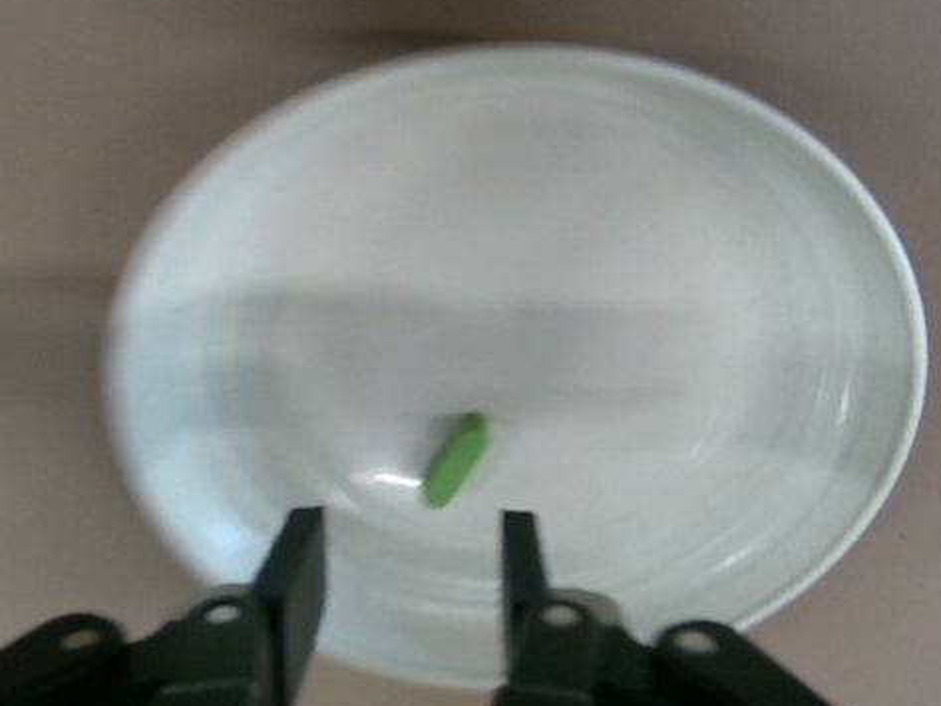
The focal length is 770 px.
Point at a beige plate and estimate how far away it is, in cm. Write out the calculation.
Location: (721, 295)
Edge pixels: (120, 451), (910, 265)
Size in the image = √((910 − 120)² + (451 − 265)²) = 812 px
Real size ≈ 19.2 cm
Depth = focal length × real size / size in the image = 770 × 19.2 / 812 = 18.2 cm
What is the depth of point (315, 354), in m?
0.20
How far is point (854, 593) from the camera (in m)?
0.25
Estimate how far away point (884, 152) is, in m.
0.18
